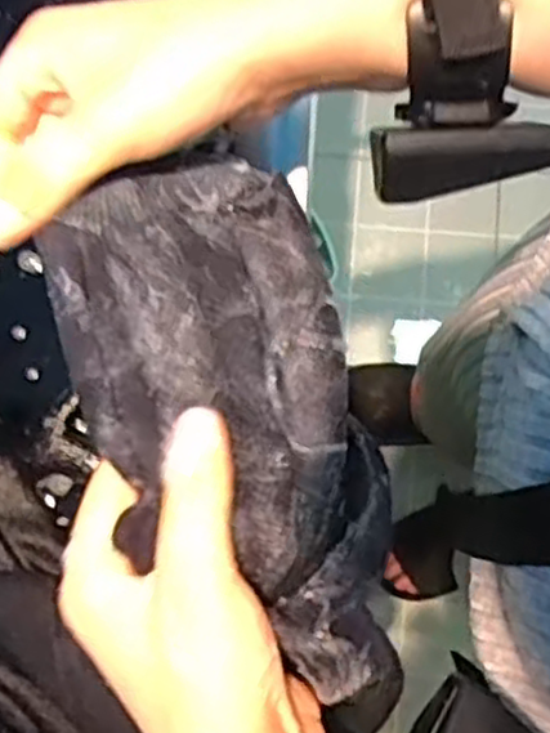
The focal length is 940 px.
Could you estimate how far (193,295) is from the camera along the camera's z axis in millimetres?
328

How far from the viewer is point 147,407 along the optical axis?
0.319m

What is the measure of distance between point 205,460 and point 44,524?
16.7 centimetres

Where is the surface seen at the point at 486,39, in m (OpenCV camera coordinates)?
(0.070, -0.108, 0.300)

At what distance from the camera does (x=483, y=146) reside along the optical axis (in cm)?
34.6

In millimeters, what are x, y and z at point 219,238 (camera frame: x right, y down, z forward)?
(-20, -47, 347)

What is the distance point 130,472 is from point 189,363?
44 millimetres

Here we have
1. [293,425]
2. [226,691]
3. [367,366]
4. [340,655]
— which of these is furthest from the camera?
[367,366]

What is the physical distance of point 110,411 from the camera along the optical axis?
0.312 meters

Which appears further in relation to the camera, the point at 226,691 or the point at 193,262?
the point at 193,262

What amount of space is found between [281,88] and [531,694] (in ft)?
0.968

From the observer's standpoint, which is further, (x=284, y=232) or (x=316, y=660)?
(x=284, y=232)

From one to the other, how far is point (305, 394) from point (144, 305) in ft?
0.258

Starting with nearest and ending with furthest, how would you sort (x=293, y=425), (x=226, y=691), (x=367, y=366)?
(x=226, y=691) < (x=293, y=425) < (x=367, y=366)

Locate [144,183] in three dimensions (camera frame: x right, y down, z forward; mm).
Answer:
(-47, -67, 342)

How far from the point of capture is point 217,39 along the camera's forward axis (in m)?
0.320

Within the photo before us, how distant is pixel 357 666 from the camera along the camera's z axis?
334 mm

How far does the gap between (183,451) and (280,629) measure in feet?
0.215

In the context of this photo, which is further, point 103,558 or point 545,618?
point 545,618

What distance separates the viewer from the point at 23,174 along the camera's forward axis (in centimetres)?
31.6

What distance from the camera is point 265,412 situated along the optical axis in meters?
0.340

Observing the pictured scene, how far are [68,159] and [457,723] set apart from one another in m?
0.228

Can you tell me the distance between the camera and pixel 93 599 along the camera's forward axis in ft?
1.038
